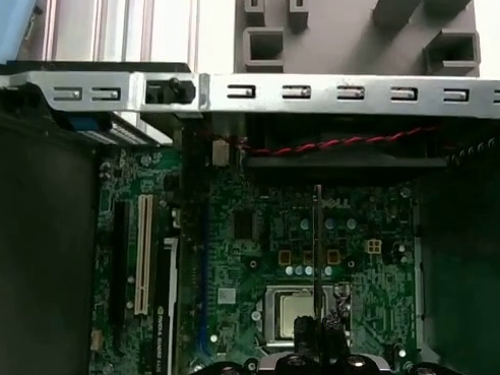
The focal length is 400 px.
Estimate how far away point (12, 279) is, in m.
0.187
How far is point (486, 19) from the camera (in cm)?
35.4
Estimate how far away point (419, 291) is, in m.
0.315
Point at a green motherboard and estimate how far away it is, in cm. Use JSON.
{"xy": [248, 273], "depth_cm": 30.6}
